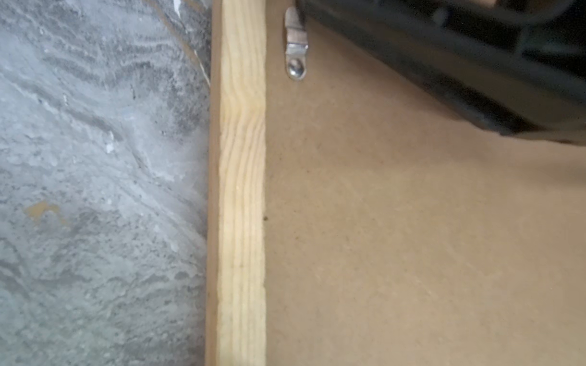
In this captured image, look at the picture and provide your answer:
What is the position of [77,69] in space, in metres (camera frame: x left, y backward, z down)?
(0.070, -0.099, -0.035)

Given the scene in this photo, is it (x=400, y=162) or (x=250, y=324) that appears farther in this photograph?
(x=400, y=162)

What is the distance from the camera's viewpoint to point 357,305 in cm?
11.4

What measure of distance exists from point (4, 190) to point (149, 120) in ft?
0.16

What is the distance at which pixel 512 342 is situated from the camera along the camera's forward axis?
13.4 cm

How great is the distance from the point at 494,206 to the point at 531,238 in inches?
0.80

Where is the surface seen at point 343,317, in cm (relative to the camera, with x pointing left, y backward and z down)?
(-1.7, -11.1, 4.3)

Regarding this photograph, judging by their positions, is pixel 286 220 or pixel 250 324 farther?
pixel 286 220

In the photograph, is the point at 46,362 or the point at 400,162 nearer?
the point at 46,362

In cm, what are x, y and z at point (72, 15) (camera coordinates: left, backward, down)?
(7.3, -10.2, -5.2)

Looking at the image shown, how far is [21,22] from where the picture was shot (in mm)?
95

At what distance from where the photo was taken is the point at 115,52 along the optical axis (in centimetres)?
10.5

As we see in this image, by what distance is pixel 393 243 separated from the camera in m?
0.12

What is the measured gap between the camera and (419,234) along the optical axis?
5.00 inches

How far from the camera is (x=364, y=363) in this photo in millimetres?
111

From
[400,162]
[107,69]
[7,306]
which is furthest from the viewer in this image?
[400,162]

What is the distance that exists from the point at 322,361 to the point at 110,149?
9.6 centimetres

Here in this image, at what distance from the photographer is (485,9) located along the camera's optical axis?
72mm

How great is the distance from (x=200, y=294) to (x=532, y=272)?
131 mm

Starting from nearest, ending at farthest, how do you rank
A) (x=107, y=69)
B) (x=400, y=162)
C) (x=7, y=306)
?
(x=7, y=306)
(x=107, y=69)
(x=400, y=162)

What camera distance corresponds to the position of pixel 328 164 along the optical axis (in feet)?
0.39
